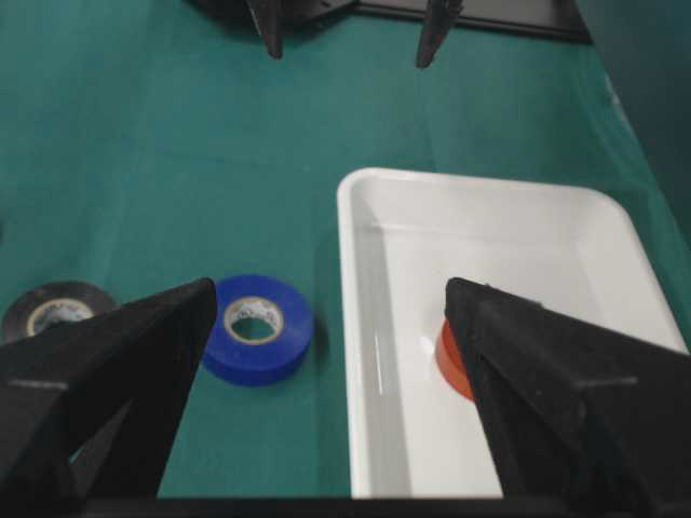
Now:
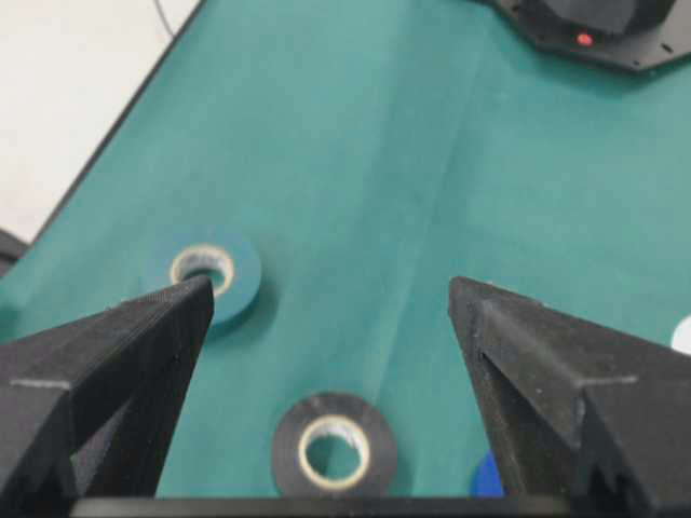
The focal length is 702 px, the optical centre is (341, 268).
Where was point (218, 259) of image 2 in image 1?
out of view
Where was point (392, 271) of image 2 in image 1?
[106, 193]
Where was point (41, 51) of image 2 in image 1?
out of view
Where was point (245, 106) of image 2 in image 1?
out of view
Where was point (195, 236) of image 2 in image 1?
out of view
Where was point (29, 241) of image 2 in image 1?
out of view
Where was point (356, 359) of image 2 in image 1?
[80, 262]
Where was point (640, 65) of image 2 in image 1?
[304, 18]
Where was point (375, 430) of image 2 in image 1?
[98, 303]
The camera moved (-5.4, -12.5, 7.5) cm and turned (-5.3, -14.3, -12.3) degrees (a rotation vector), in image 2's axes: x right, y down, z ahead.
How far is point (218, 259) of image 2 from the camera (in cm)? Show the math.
Same point in image 1: out of view, so can't triangulate
Depth by eye ≈ 42.5 cm
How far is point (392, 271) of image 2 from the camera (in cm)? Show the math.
Same point in image 1: (106, 193)
Lens distortion: small
With the camera's turn undone = (106, 193) rotated by (5.3, 14.3, 12.3) degrees = (313, 103)
Shift in y = 103 - 271 = -168 px
Pixels from centre = 103 - 268 = -165 px
Depth = (focal length * move down - pixels from centre * move ahead) / shift = (702 * (-12.5) - (-165) * 7.5) / (-168) = (-8775 - (-1237.5)) / (-168) = -7537.5 / (-168) = 44.9 cm
